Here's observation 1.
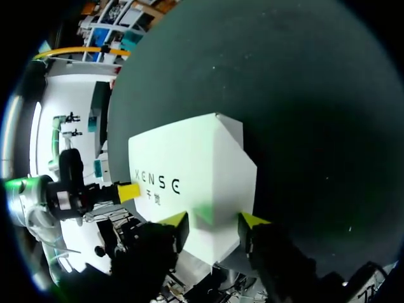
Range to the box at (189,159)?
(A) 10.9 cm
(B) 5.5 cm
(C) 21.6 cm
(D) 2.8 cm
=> A
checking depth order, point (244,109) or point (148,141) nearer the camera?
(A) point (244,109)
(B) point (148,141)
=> A
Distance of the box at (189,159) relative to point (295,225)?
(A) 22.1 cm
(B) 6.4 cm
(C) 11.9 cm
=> C
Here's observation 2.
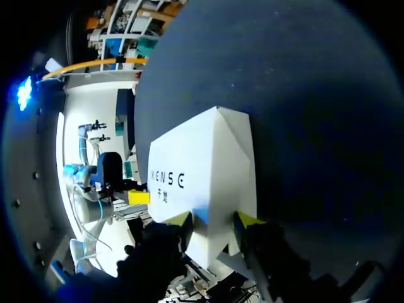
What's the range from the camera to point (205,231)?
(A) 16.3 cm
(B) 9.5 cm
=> B
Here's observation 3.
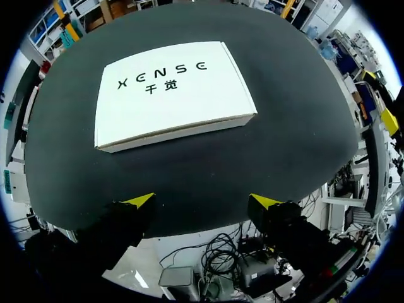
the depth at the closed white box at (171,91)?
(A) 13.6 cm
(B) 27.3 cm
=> A
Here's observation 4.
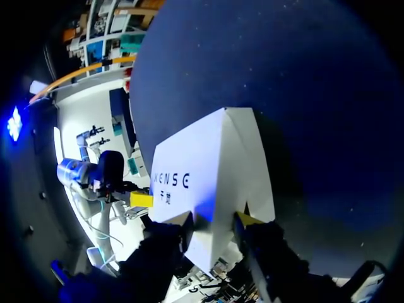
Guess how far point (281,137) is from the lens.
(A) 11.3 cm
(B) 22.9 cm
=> A
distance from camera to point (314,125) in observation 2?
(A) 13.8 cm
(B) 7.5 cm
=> B
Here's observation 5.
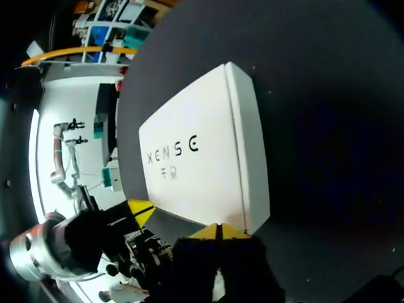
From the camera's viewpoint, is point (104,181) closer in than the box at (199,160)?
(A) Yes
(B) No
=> B
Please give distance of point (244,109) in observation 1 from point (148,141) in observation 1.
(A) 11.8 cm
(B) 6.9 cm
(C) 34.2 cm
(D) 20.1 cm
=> A
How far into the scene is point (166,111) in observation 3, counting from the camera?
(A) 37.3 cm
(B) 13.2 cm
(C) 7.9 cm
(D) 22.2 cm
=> B
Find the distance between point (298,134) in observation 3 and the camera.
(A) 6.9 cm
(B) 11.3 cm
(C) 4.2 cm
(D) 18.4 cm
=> D
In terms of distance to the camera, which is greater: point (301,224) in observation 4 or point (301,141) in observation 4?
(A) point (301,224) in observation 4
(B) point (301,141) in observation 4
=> A
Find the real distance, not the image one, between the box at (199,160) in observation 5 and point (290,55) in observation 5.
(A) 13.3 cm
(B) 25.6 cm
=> A
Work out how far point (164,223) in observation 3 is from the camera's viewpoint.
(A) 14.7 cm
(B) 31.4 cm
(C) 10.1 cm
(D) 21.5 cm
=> A
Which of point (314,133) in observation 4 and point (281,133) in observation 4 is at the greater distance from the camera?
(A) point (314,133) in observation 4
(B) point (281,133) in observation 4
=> B
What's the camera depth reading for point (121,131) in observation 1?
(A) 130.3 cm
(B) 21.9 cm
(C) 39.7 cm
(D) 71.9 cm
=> C
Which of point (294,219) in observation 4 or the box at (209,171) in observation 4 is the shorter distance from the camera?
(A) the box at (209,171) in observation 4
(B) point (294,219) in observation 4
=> A
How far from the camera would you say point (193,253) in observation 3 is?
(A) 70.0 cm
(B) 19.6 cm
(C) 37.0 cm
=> A
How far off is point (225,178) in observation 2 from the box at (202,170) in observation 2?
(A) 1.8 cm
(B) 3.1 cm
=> A
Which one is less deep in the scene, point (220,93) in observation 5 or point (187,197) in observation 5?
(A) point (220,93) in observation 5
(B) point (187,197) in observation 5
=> A
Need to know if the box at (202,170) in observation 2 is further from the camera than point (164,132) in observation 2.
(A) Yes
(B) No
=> B
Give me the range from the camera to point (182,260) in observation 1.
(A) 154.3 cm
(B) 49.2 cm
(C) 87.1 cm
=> A
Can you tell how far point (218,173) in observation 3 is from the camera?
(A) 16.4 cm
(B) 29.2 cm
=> A
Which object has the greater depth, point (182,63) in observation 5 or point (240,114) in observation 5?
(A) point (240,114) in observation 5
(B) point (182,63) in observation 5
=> B
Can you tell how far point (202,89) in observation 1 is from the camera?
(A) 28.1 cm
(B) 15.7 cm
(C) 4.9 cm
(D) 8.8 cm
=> B
